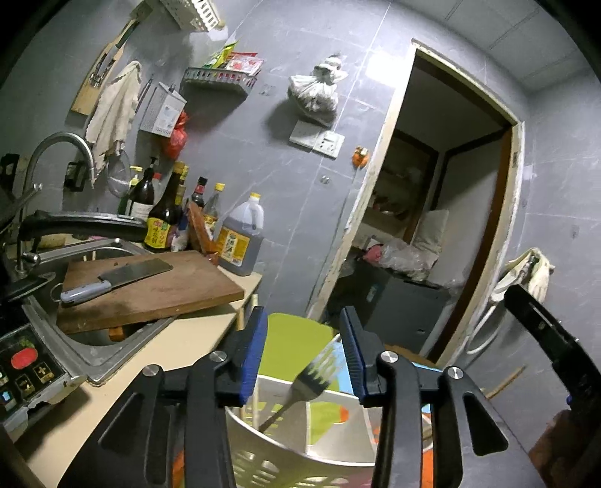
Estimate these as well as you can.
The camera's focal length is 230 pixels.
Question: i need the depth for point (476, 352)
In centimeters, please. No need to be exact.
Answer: 80

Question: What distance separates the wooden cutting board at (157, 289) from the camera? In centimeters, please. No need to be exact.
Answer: 37

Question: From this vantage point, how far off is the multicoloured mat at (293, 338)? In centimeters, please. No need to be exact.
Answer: 45

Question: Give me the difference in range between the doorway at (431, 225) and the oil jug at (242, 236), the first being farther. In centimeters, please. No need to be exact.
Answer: 96

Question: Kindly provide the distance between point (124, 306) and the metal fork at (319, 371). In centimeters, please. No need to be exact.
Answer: 33

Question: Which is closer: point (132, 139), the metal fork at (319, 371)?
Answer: metal fork at (319, 371)

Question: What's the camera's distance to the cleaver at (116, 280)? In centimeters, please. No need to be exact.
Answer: 33

